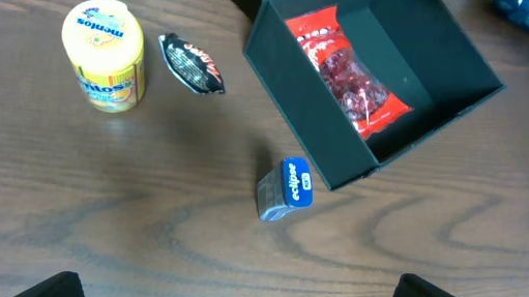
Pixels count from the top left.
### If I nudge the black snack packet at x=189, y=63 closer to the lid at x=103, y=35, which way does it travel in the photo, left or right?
left

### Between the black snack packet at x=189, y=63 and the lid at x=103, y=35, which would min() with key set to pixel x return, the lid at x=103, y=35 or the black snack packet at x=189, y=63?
the lid

